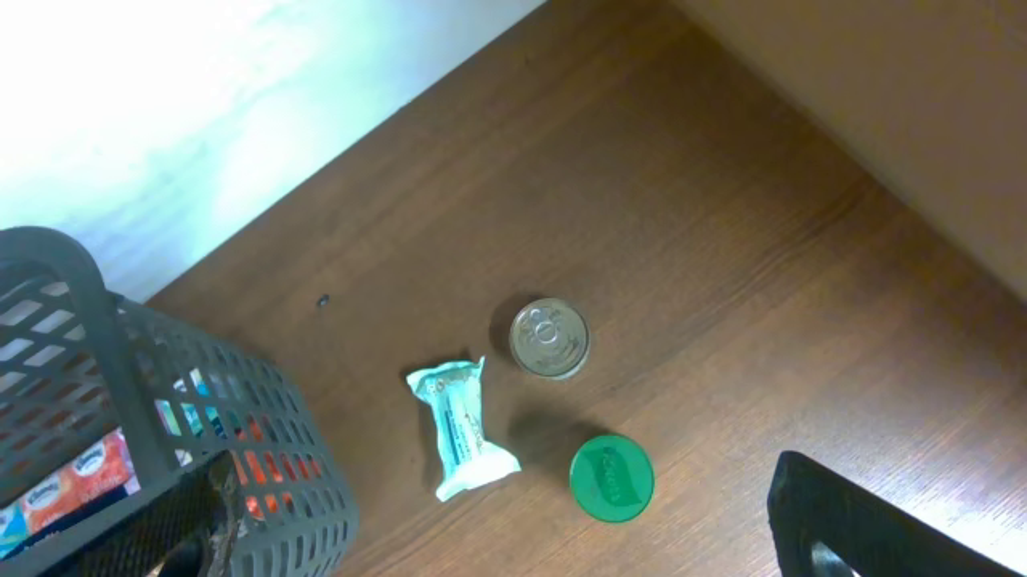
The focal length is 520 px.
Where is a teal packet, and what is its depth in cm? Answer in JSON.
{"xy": [478, 462], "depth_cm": 45.6}
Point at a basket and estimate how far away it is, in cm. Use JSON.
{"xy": [108, 367], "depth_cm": 28.2}
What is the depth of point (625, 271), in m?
0.530
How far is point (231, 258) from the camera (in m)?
0.616
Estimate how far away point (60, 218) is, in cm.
47.8
